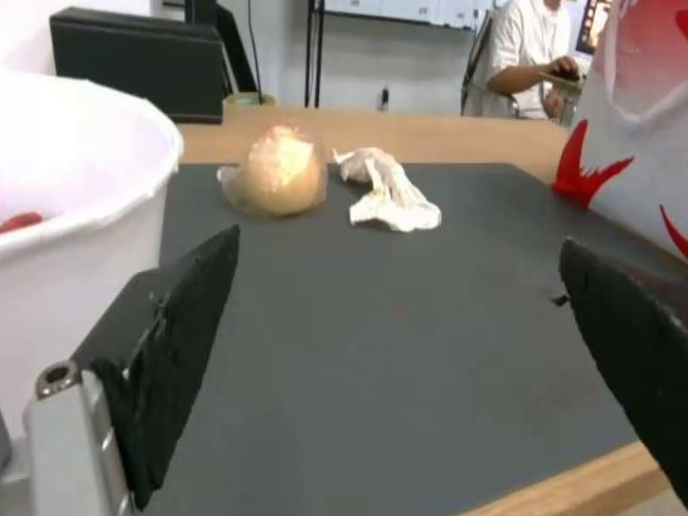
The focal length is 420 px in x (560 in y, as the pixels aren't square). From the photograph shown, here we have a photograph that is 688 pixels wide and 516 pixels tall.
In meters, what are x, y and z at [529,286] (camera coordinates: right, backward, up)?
(0.165, -0.361, -0.018)

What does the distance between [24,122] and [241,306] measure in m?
0.172

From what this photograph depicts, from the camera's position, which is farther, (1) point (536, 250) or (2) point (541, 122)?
(2) point (541, 122)

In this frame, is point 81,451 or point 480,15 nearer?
point 81,451

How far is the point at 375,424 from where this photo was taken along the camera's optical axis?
0.232 m

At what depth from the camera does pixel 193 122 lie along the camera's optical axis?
61.1 centimetres

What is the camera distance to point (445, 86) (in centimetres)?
345.9

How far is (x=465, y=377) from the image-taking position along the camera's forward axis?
0.266 m

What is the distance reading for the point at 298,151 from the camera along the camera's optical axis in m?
0.398

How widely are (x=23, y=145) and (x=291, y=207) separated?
20.0 cm

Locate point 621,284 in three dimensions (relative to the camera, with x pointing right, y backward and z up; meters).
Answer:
(0.065, -0.094, -0.005)

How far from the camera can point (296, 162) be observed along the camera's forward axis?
0.394 meters

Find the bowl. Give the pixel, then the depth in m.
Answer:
(39, 230), 0.144 m

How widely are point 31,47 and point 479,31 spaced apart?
2.170 meters

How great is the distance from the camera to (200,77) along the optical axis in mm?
590

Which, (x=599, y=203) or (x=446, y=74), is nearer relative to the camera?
(x=599, y=203)

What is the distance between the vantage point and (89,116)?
0.288 meters

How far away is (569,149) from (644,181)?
0.429ft
